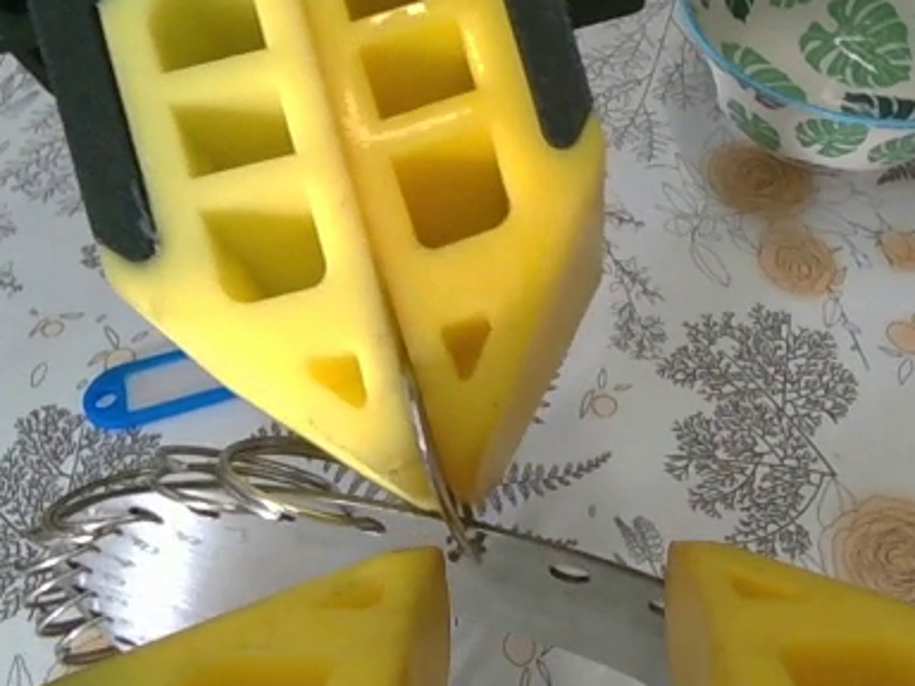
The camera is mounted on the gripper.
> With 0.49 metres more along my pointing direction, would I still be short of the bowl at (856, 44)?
Nope.
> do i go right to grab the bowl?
Yep.
